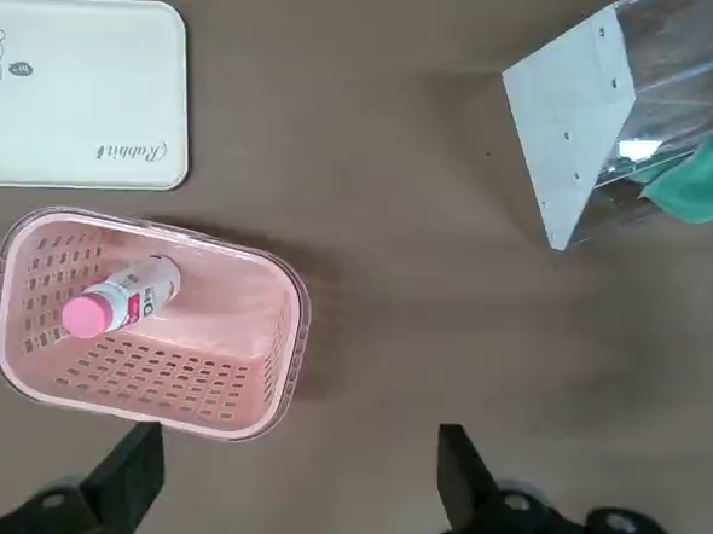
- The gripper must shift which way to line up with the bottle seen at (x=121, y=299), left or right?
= left
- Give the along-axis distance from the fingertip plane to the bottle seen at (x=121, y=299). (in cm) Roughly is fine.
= 29
